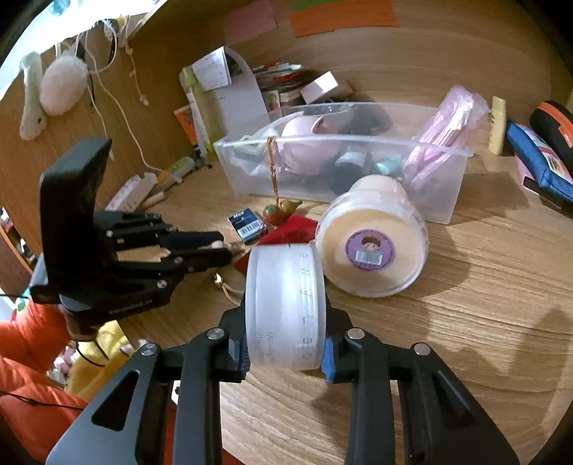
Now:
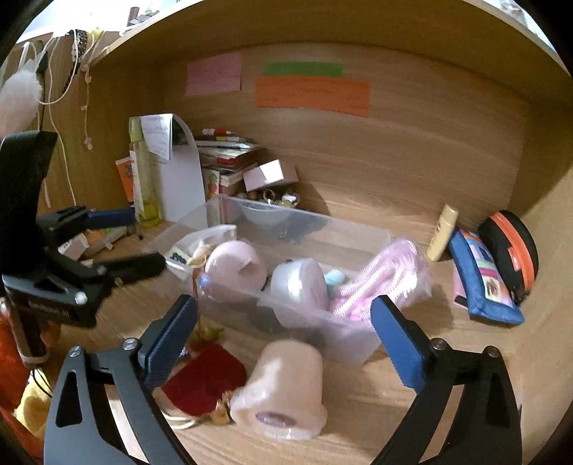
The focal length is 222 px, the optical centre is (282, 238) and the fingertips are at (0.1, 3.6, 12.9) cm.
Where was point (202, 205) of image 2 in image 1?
[265, 114]
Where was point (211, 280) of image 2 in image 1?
[286, 141]
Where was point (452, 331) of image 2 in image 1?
[529, 210]
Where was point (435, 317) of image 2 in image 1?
[510, 195]
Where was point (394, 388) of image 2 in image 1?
[489, 250]
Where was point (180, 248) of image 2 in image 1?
[251, 136]
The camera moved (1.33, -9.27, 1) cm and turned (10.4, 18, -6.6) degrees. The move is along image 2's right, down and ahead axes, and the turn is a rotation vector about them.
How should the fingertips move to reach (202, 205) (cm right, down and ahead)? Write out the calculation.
Match in image 1: (265, 114)
Lens distortion: too large to triangulate
Depth by eye ≈ 29.5 cm
Right of the camera ≈ -11.3 cm
Down from the camera ≈ -4.5 cm
Offset = (right, down, depth) - fingertips = (-11.3, -4.5, 29.5) - (0.1, 3.6, 12.9) = (-11.4, -8.1, 16.6) cm
Between the fingers? no
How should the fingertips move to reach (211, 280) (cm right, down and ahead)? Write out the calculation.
Match in image 1: (286, 141)
Lens distortion: too large to triangulate
Depth by eye ≈ 18.3 cm
Right of the camera ≈ -6.2 cm
Down from the camera ≈ 3.7 cm
Offset = (right, down, depth) - fingertips = (-6.2, 3.7, 18.3) - (0.1, 3.6, 12.9) = (-6.3, 0.1, 5.4) cm
Between the fingers? no
